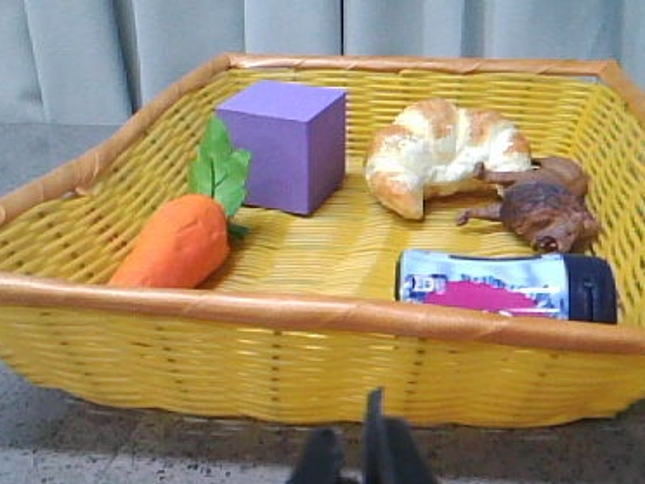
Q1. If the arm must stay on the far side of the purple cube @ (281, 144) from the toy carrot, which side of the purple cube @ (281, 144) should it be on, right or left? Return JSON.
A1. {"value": "right"}

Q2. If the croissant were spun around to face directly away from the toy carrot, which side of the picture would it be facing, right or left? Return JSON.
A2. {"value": "right"}

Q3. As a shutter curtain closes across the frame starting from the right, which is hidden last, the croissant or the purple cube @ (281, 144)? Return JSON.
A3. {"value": "the purple cube"}

